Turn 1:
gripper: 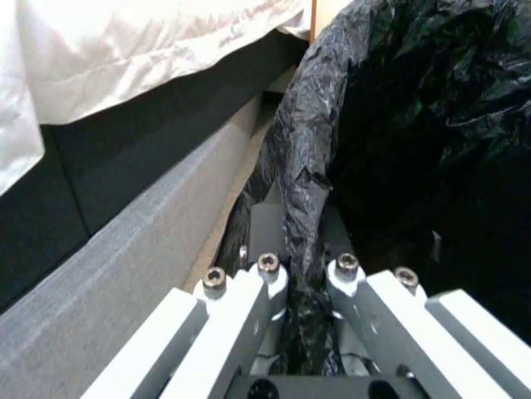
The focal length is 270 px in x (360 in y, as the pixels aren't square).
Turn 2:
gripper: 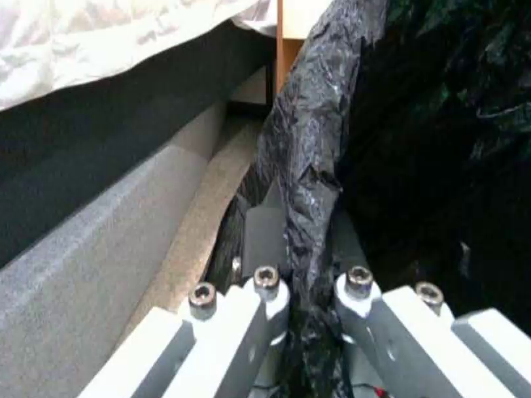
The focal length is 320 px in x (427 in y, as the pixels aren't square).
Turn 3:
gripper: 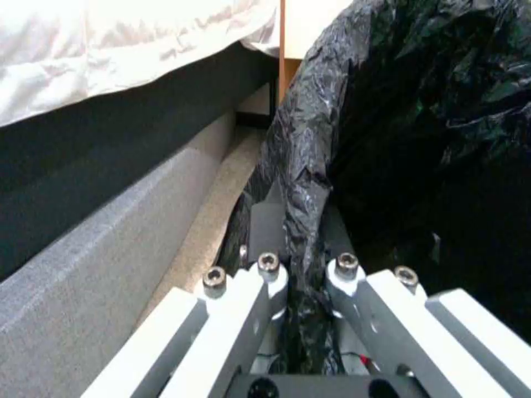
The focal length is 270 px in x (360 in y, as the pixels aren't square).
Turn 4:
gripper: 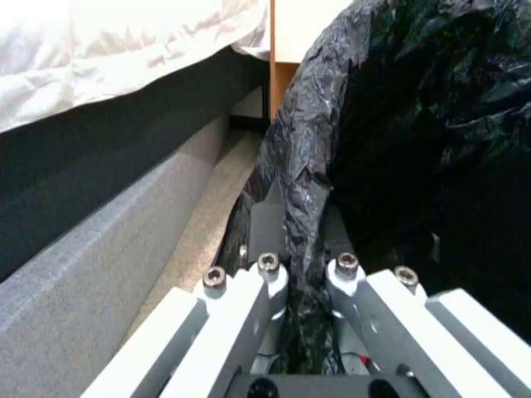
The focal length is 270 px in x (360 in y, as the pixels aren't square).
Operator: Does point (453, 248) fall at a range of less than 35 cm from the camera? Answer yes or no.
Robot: Yes
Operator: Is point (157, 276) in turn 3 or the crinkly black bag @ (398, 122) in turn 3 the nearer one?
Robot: The crinkly black bag @ (398, 122) in turn 3 is the nearer one.
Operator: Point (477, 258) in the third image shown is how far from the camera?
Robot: 20.7 cm, roughly.
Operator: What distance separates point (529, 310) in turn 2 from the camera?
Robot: Around 20.5 cm.
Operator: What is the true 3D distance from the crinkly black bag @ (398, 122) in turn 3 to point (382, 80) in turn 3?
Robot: roughly 3.7 cm
